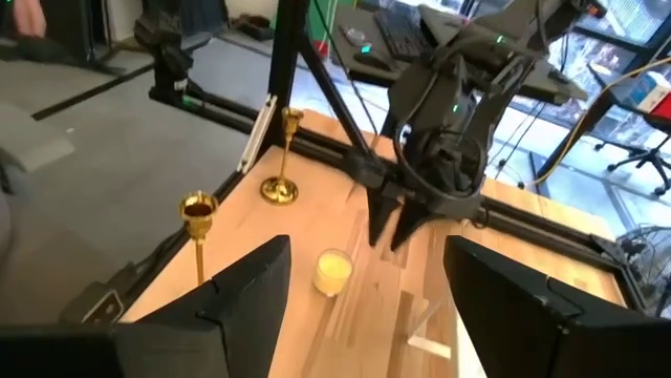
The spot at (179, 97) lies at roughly 28 inches from the camera.
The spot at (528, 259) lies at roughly 25 inches from the camera.
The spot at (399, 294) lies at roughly 20 inches from the camera.
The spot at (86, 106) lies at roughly 79 inches from the camera.
